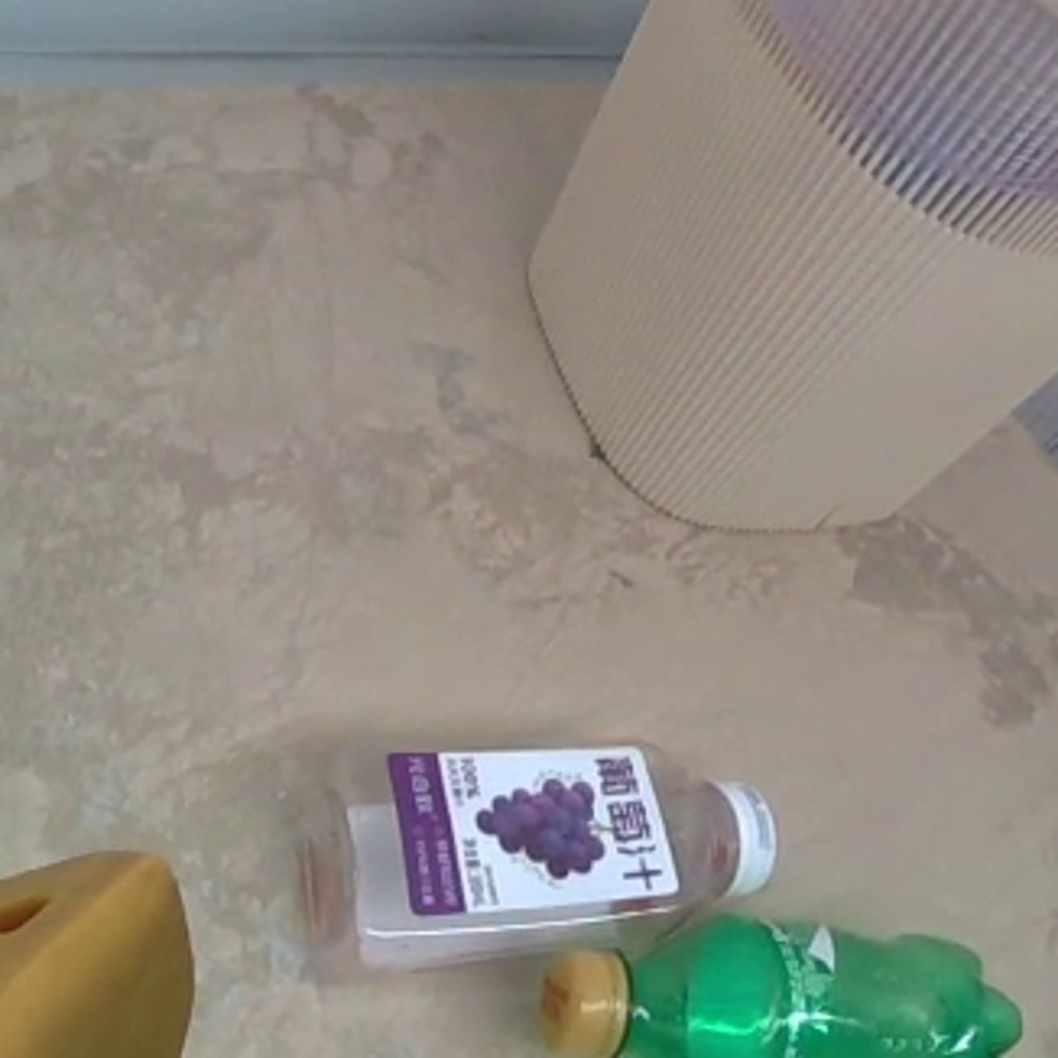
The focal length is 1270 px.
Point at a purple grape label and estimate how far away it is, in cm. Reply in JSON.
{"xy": [420, 774], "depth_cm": 39.2}
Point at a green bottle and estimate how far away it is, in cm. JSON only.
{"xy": [799, 1023], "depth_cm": 37.8}
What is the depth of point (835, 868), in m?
0.499
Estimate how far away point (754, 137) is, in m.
0.472
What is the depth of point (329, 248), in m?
0.599
